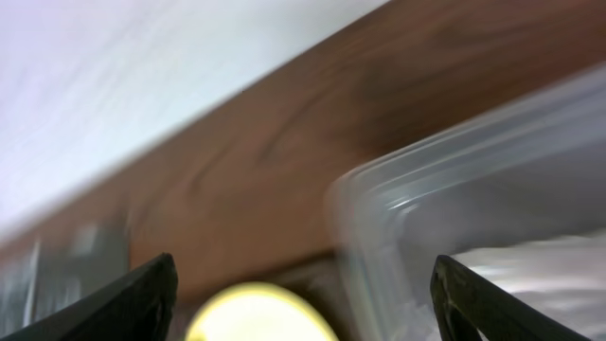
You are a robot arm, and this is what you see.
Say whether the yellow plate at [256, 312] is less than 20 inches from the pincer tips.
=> yes
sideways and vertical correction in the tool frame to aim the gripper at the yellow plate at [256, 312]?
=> left: 1.7 inches, down: 6.7 inches
